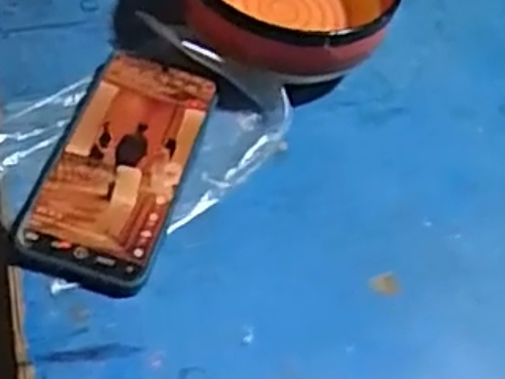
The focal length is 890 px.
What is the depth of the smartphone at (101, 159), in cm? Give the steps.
Edge pixels: (158, 62), (70, 281)
True span parallel to the image plane ≈ 14.3 cm
Span in the image = √((158 - 70)² + (281 - 62)²) = 236 px
Depth = focal length · true span / span in the image = 890 · 14.3 / 236 = 53.9 cm
